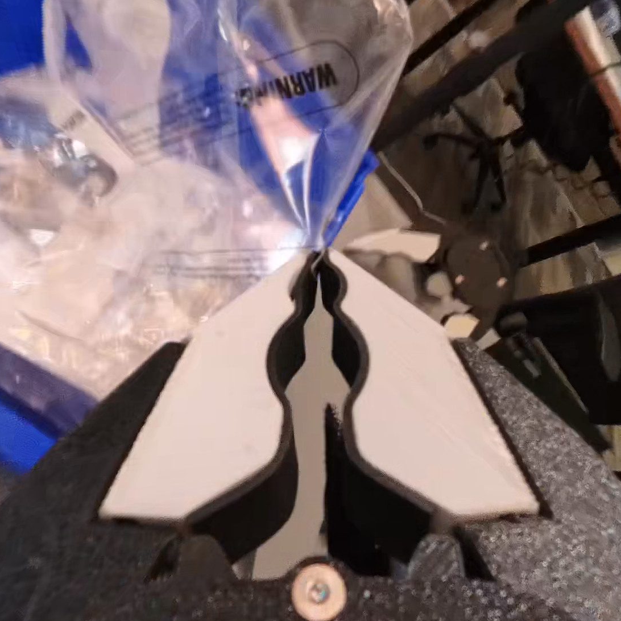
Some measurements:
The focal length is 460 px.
(1) i need the depth for the surface at x=32, y=246
Solution: Roughly 21.9 cm.
(2) i need the depth for the surface at x=561, y=456
Solution: Roughly 7.0 cm.
(3) i need the depth for the surface at x=212, y=411
Solution: Roughly 8.0 cm.
(4) i need the depth for the surface at x=360, y=445
Solution: Roughly 7.3 cm.
(5) i need the depth for the surface at x=277, y=28
Solution: Roughly 13.2 cm.
(6) i need the depth for the surface at x=143, y=198
Solution: Roughly 19.3 cm.
(7) What's the range from the camera to the surface at x=125, y=231?
Solution: Roughly 21.2 cm.
(8) What's the length of the vector from the surface at x=32, y=246 to the surface at x=143, y=198?
Solution: Roughly 6.8 cm.
